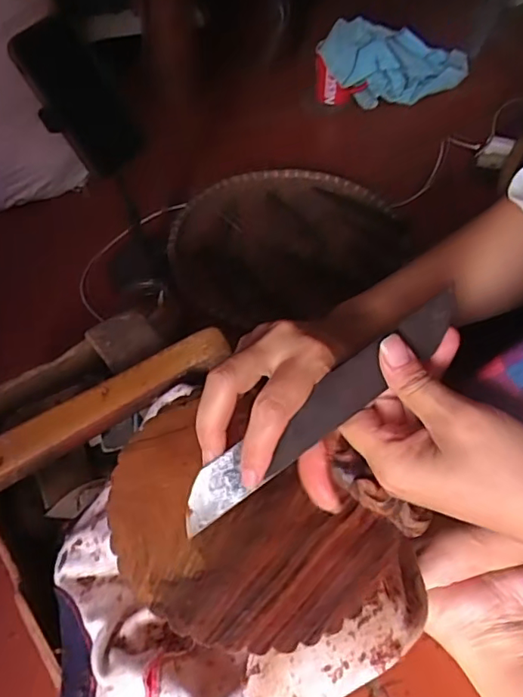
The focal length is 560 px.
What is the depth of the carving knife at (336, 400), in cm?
29.3
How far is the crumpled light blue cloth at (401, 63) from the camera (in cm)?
102.2
